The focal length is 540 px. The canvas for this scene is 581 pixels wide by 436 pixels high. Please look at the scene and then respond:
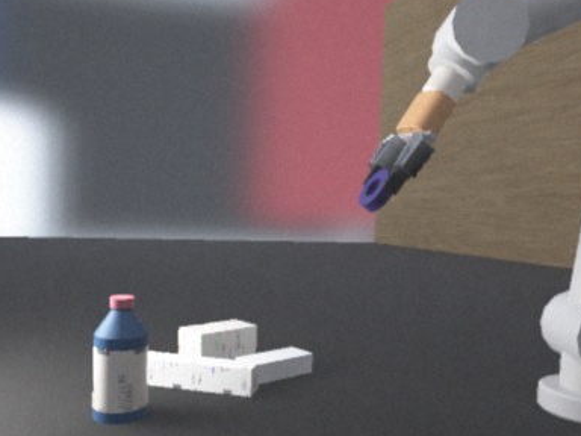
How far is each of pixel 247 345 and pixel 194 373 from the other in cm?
16.8

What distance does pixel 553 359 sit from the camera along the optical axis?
3.615 ft

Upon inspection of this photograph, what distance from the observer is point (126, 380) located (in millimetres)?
692

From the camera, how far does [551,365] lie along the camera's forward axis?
1054mm

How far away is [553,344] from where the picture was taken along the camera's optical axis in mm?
837

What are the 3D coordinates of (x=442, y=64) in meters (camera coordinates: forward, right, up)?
(0.809, 0.222, 0.223)

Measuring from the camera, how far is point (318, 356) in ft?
3.48

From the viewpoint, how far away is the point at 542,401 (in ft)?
2.63

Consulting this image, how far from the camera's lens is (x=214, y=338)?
3.056ft

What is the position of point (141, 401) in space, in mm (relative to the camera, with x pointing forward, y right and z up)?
(709, -198, -244)

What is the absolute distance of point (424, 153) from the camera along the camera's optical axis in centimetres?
75.6

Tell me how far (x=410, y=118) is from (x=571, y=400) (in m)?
0.46

